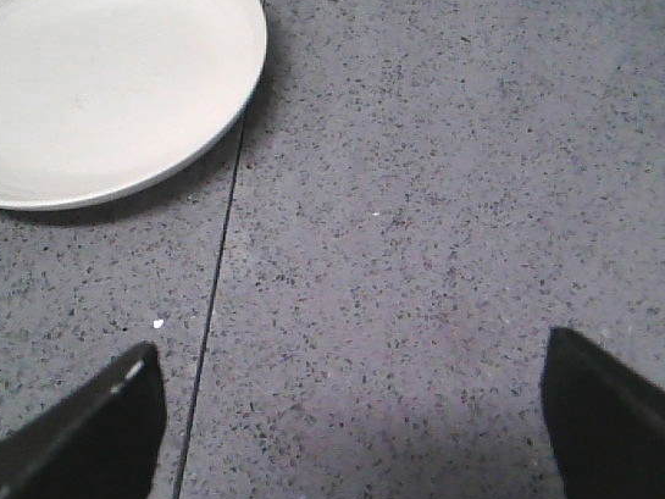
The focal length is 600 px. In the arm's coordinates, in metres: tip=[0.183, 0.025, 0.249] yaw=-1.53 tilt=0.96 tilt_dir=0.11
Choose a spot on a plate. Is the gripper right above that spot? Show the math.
Plate: at (115, 50)
Going straight down, the gripper lands at: (396, 495)
Gap right in the image ≈ -0.145 m
Gap up in the image ≈ 0.234 m
Image right, in the arm's axes = (cos(yaw), sin(yaw)) = (cos(-1.53), sin(-1.53)) = (0.041, -0.999)
Image up, in the arm's axes = (-sin(yaw), cos(yaw)) = (0.999, 0.041)
Move = gap right * image right + gap up * image up = -0.145 * (0.041, -0.999) + 0.234 * (0.999, 0.041) = (0.228, 0.154) m
New position = tip + move = (0.183, 0.025) + (0.228, 0.154) = (0.411, 0.179) m
Distance to move = sqrt(0.228^2 + 0.154^2) = 0.275 m
Lined up (within 0.02 m)? 0.275 >= 0.02, so no
